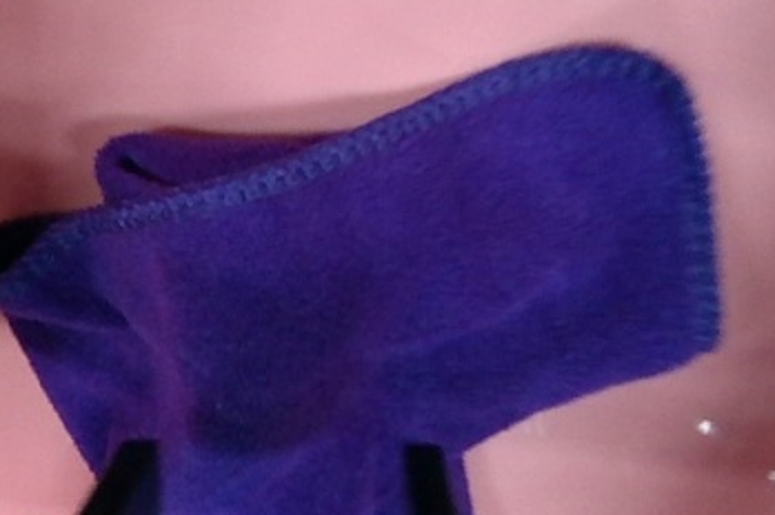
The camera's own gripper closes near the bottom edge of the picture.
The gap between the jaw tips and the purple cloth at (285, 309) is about 3.5 cm.
